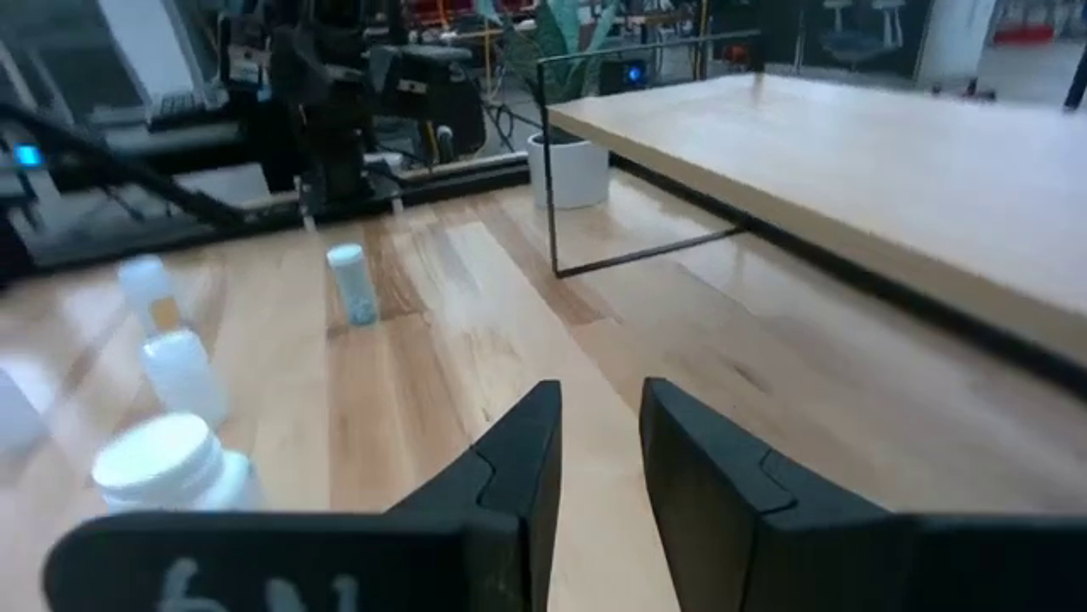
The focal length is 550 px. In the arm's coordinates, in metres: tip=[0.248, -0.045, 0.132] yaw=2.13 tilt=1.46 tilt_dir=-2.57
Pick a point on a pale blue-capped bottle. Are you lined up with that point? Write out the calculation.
Pale blue-capped bottle: pixel (345, 255)
Spot straight below the gripper: below the picture
Error right in the picture ≈ -0.180 m
Error up in the picture ≈ 0.303 m
Picture right, in the arm's axes = (cos(yaw), sin(yaw)) = (cos(2.13), sin(2.13)) = (-0.531, 0.848)
Picture up, in the arm's axes = (-sin(yaw), cos(yaw)) = (-0.848, -0.531)
Move = error right × picture right + error up × picture up = -0.180 × (-0.531, 0.848) + 0.303 × (-0.848, -0.531) = (-0.161, -0.314) m
New position = tip + move = (0.248, -0.045) + (-0.161, -0.314) = (0.087, -0.359) m
Distance to move = √((-0.161)² + (-0.314)²) = 0.353 m
Lined up (within 0.02 m)? 0.353 ≥ 0.02, so no
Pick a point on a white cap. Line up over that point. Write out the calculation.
White cap: pixel (157, 466)
Spot straight below the gripper: below the picture
Error right in the picture ≈ -0.163 m
Error up in the picture ≈ 0.061 m
Picture right, in the arm's axes = (cos(yaw), sin(yaw)) = (cos(2.13), sin(2.13)) = (-0.531, 0.848)
Picture up, in the arm's axes = (-sin(yaw), cos(yaw)) = (-0.848, -0.531)
Move = error right × picture right + error up × picture up = -0.163 × (-0.531, 0.848) + 0.061 × (-0.848, -0.531) = (0.035, -0.171) m
New position = tip + move = (0.248, -0.045) + (0.035, -0.171) = (0.283, -0.216) m
Distance to move = √(0.035² + (-0.171)²) = 0.175 m
Already lined up (within 0.02 m)? 0.175 ≥ 0.02, so no
